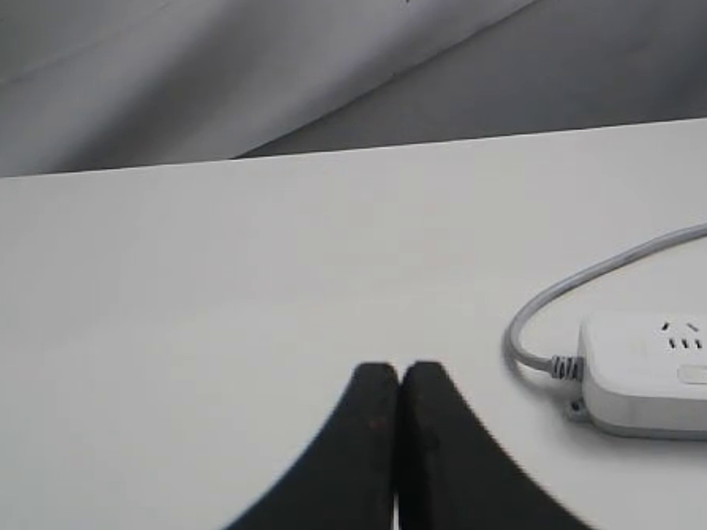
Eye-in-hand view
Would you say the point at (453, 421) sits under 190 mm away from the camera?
yes
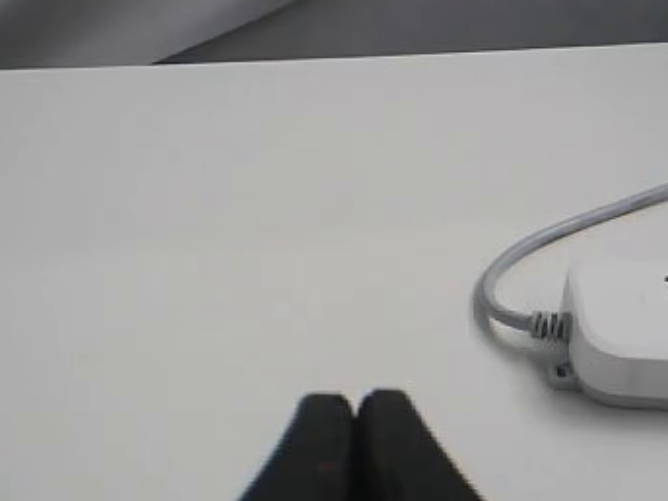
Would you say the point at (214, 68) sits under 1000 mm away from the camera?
yes
